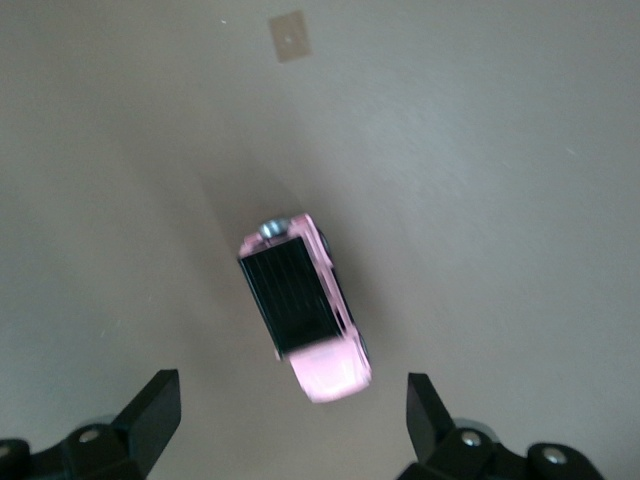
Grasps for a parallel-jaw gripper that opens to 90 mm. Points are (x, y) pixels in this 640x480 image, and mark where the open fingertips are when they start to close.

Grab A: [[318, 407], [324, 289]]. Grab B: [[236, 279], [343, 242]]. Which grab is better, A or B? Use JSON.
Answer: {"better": "B", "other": "finger_hits_object"}

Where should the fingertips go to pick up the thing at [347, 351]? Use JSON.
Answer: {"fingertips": [[266, 334], [364, 304]]}

